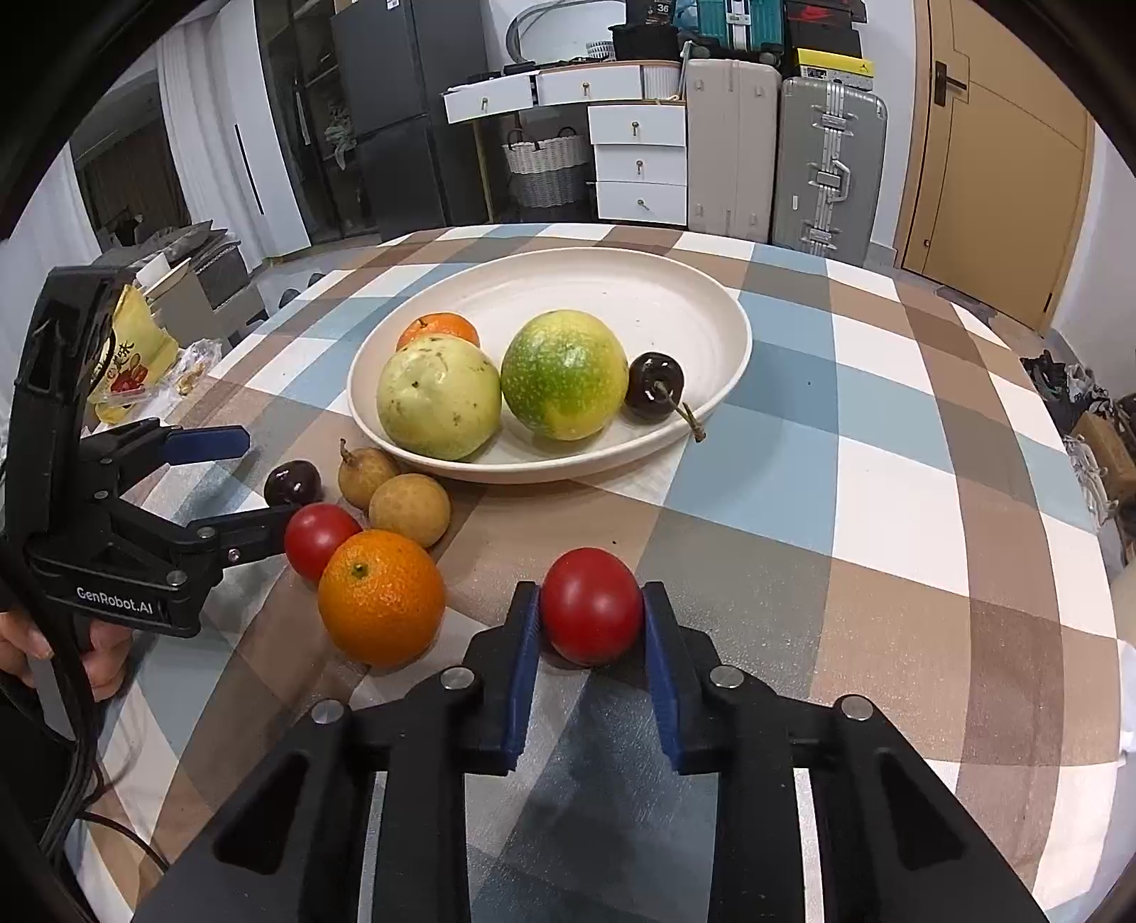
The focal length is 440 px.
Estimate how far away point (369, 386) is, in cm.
21.5
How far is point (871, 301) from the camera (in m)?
0.29
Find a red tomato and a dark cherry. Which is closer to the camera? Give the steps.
Red tomato: pixel (591, 604), depth: about 11.1 cm
Dark cherry: pixel (655, 387), depth: about 18.7 cm
Compare the depths: 11.1 < 18.7
Closer: red tomato
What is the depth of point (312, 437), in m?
0.23
